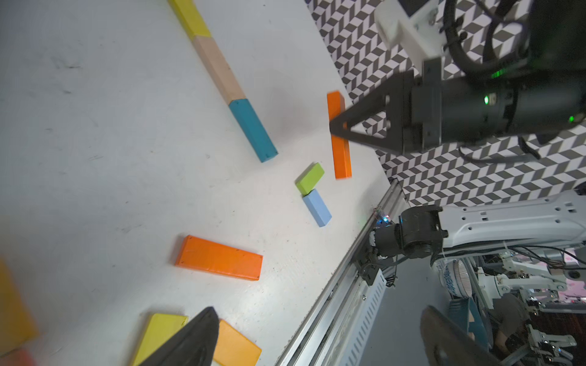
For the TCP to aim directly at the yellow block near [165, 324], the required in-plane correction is 127mm left and 89mm down.
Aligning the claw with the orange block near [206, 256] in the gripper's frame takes 110mm left and 66mm down.
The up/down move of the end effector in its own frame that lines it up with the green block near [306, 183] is 62mm down.
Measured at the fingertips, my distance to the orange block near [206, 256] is 166mm.
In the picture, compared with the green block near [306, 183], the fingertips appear lower.
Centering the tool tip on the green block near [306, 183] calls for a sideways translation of 4mm left.
